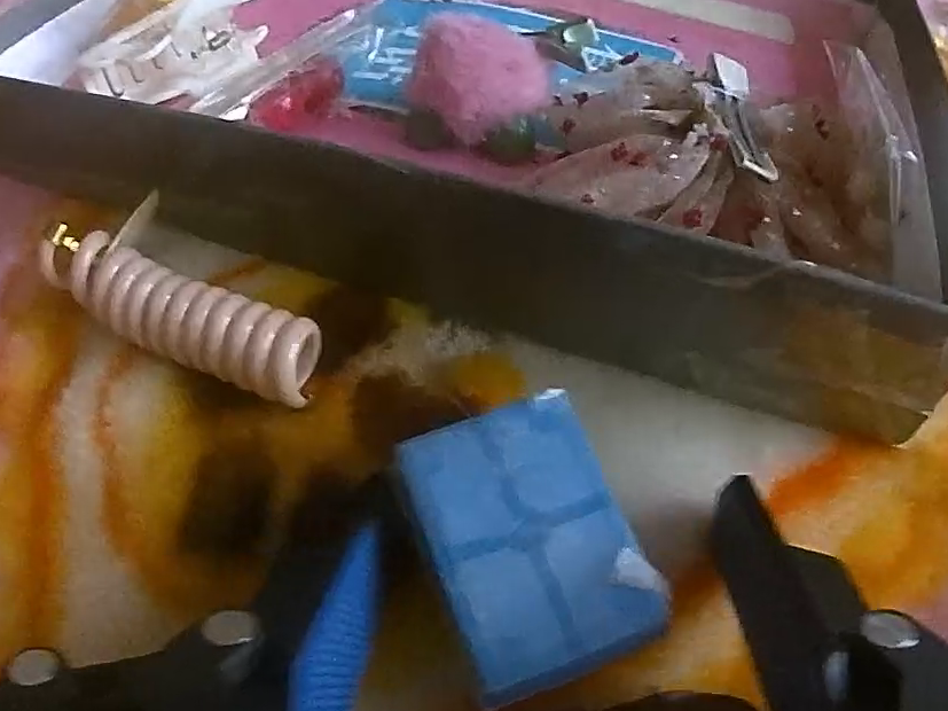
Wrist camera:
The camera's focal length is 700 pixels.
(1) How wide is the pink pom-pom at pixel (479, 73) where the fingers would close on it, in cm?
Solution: About 3.7 centimeters.
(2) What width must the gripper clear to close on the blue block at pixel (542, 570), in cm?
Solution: About 2.8 centimeters.
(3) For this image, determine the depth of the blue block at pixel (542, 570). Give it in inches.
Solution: About 3.7 inches.
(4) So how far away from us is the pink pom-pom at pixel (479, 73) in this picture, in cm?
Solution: About 16.9 centimeters.
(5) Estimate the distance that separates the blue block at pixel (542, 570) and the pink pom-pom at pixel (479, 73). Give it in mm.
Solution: About 123 millimeters.
